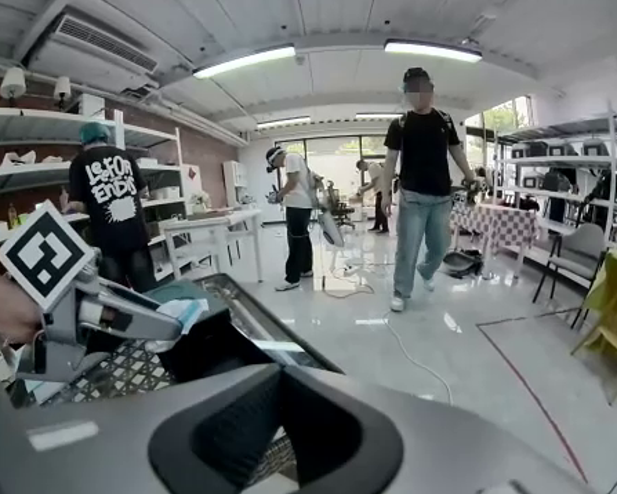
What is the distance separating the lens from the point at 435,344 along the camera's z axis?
1.158m

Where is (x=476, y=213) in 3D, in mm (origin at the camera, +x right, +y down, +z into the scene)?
(1913, -407, 2057)

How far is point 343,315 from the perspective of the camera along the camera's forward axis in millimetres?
1549

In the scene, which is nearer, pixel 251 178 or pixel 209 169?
pixel 209 169

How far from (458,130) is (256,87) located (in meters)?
4.698

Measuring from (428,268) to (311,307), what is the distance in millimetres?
1074

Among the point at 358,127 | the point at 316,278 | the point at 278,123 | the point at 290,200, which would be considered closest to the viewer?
the point at 290,200

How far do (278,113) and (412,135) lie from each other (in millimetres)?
4023

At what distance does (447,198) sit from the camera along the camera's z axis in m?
1.366

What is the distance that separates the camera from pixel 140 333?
0.145 metres

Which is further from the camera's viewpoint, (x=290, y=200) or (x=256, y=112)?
(x=256, y=112)

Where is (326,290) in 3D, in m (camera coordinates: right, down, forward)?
(0.176, 0.414, 1.966)

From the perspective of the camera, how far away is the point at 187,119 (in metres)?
3.047

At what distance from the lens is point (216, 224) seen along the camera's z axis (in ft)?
4.493

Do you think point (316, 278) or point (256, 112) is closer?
point (316, 278)

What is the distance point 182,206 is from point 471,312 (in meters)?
3.473

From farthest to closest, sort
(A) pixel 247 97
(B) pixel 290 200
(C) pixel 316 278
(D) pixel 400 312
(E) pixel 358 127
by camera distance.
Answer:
(E) pixel 358 127 > (A) pixel 247 97 > (C) pixel 316 278 > (B) pixel 290 200 > (D) pixel 400 312

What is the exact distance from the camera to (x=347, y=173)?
17.392ft

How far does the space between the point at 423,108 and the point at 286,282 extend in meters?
1.916

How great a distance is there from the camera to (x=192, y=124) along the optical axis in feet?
10.859

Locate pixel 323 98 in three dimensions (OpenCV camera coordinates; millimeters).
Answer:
(345, -2889, 3649)

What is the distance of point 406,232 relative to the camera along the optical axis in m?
1.472

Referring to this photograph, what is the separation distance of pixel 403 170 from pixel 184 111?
131.23 inches
